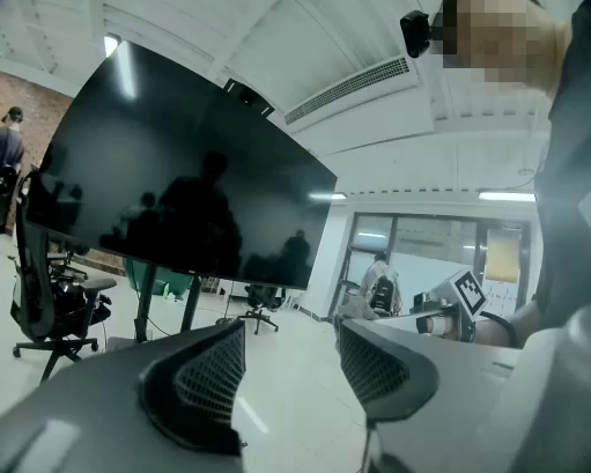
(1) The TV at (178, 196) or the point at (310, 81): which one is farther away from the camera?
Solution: The point at (310, 81).
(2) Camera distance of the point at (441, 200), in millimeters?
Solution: 2719 millimeters.
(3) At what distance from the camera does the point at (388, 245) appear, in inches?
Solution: 140 inches.
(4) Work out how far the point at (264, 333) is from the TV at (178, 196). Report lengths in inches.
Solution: 96 inches.
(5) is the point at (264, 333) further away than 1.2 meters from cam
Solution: Yep.
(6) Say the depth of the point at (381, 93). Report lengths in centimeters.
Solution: 119 centimeters.
